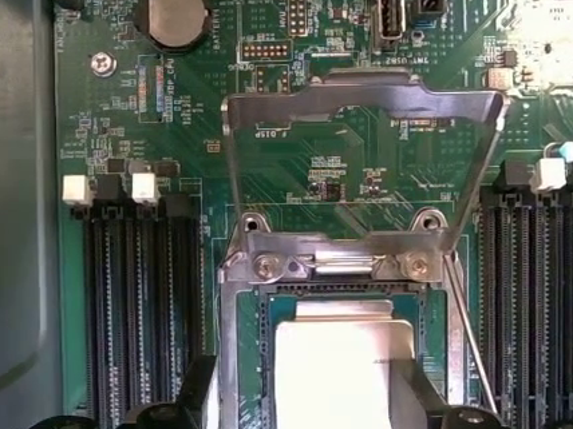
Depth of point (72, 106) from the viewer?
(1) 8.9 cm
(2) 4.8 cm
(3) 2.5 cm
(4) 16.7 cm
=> 4
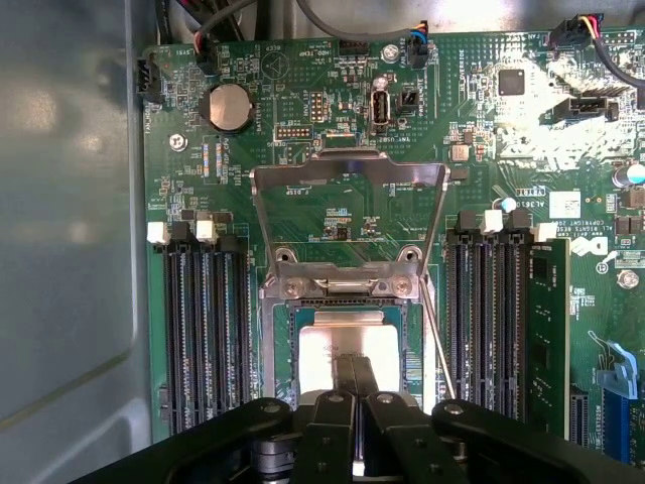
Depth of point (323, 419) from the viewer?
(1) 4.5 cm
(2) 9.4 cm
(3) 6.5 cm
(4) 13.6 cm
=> 2
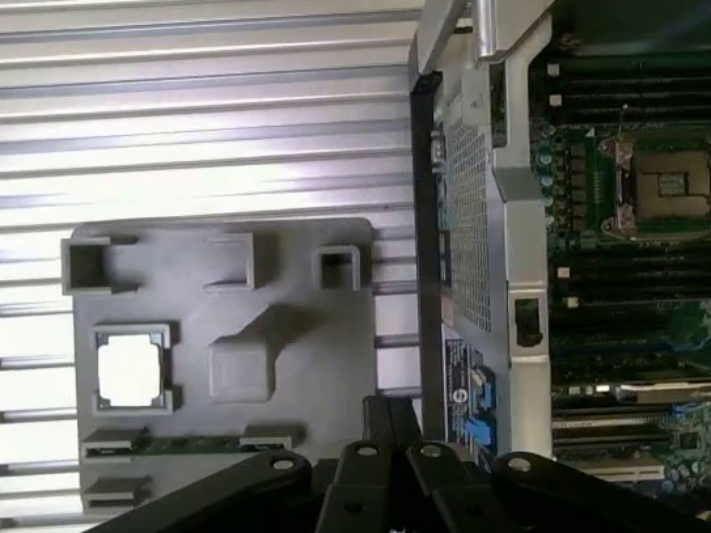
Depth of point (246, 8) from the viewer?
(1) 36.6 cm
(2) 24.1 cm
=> 1
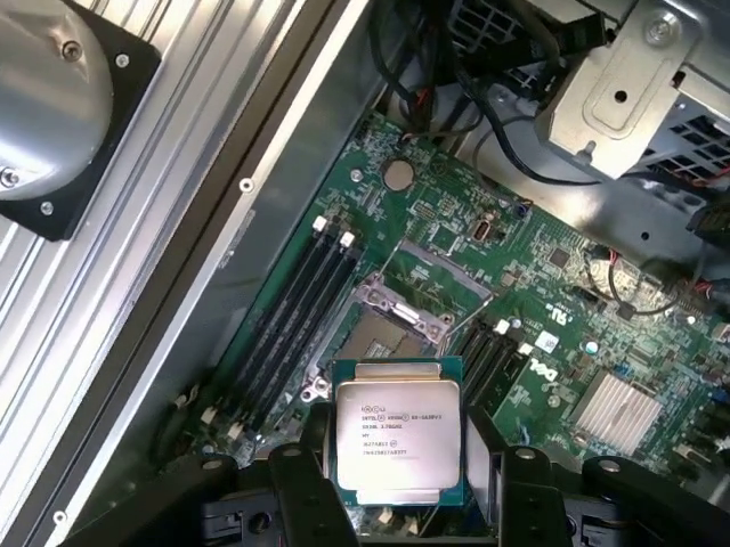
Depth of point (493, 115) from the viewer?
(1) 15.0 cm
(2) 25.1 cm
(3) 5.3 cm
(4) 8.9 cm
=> 2
